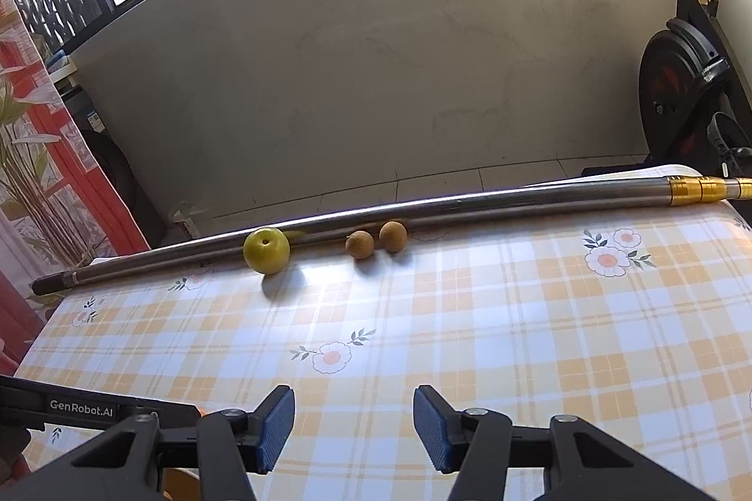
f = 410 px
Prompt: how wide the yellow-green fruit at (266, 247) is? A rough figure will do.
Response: Close to 2 in.

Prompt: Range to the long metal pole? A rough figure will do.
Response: About 14 in.

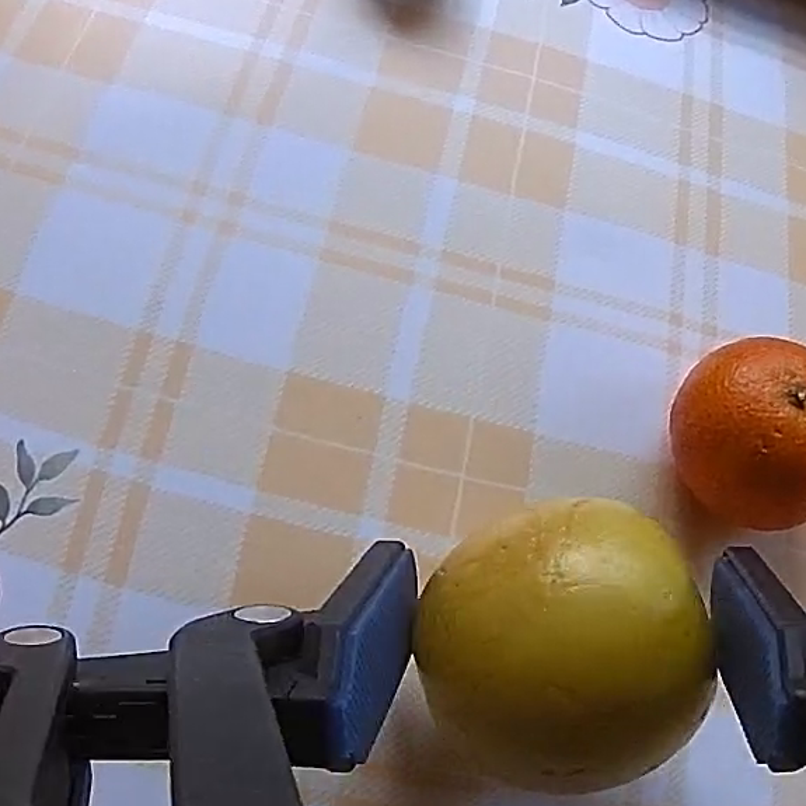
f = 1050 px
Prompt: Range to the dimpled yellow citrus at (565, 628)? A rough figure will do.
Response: About 5 in.

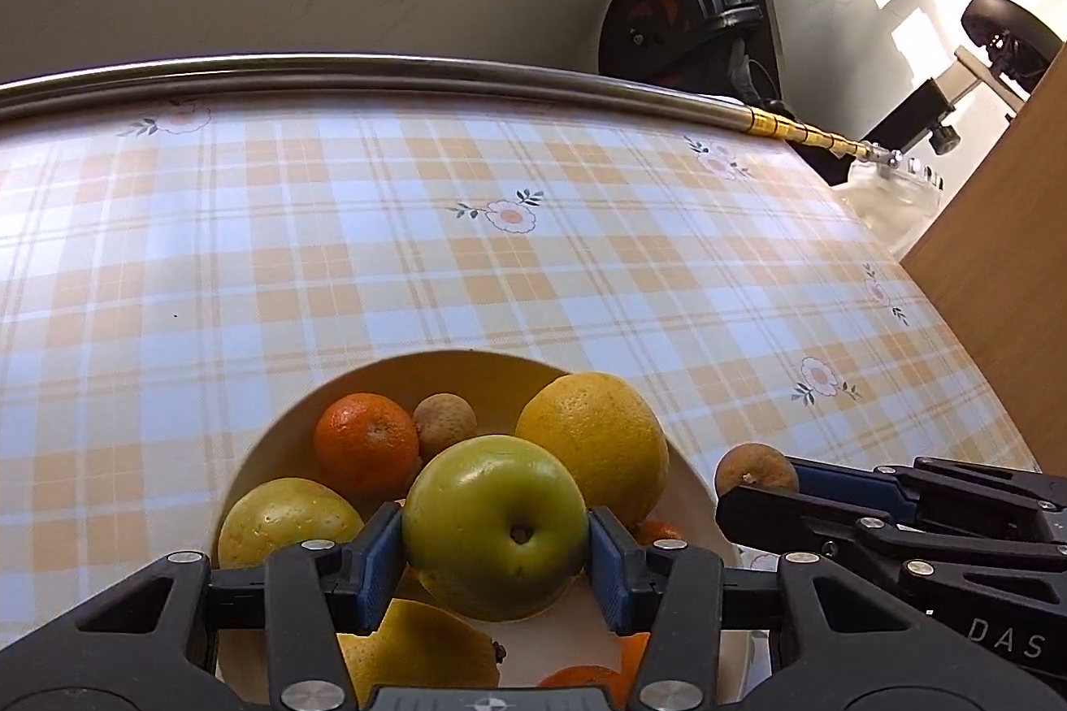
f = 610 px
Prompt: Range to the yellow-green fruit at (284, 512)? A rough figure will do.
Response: About 7 in.

